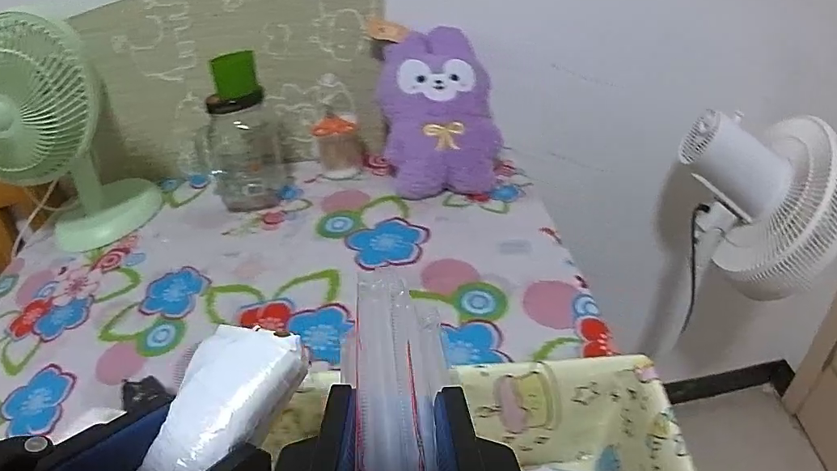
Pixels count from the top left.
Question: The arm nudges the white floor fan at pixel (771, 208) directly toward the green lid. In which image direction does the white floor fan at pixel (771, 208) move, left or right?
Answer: left

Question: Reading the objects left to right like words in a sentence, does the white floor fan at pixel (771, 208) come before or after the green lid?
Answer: after

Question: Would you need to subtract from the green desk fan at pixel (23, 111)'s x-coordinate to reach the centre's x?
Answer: no

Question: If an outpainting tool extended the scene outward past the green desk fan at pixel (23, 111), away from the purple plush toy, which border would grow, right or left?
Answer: left

